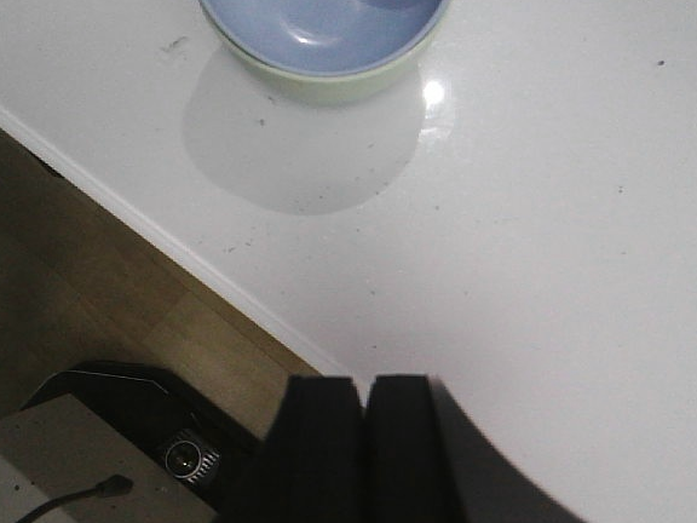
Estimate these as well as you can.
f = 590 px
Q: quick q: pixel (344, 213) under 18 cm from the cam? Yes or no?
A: No.
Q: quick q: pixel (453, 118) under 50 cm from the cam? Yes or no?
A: Yes.
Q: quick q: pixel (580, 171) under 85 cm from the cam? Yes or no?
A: Yes.
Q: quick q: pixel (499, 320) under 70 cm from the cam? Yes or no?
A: Yes.
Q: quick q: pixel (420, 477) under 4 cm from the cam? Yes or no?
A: No.
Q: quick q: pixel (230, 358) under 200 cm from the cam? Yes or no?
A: Yes.
